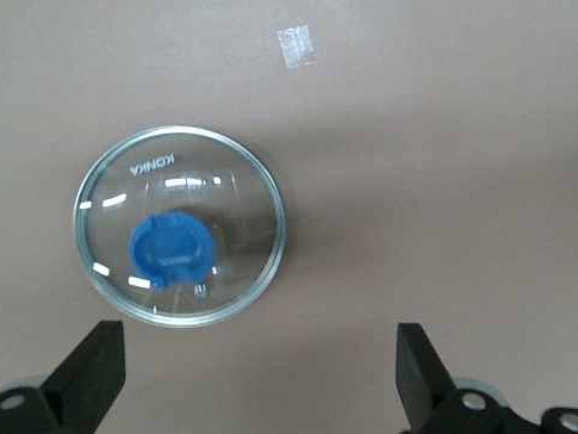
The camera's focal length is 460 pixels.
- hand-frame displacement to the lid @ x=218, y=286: 5.0 cm left, 6.3 cm down and 20.8 cm forward.
